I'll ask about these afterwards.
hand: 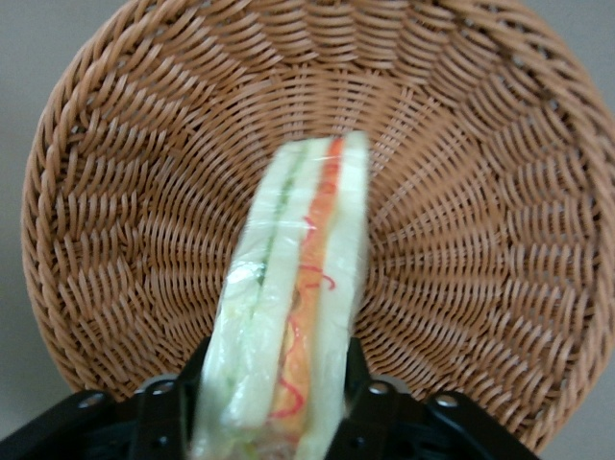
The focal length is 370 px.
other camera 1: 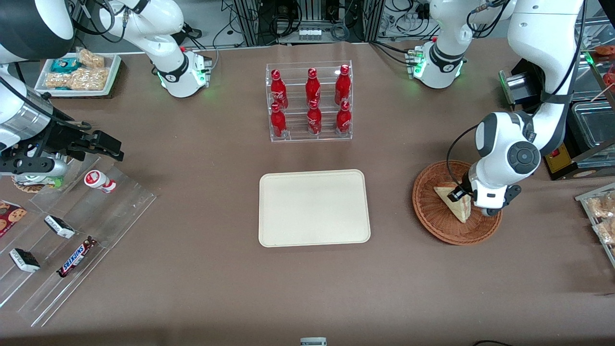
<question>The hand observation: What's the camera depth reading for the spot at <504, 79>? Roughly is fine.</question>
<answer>17 centimeters</answer>
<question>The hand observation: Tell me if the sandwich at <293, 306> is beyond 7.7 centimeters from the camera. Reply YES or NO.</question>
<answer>YES</answer>
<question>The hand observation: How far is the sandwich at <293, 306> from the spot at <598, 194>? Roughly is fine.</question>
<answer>14 centimeters</answer>
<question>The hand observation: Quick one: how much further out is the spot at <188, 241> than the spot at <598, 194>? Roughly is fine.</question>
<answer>6 centimeters</answer>
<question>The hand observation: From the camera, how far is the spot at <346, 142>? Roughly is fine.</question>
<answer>17 centimeters</answer>
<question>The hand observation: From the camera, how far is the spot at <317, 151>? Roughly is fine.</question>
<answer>17 centimeters</answer>
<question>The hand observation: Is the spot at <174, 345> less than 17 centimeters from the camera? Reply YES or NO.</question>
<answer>NO</answer>
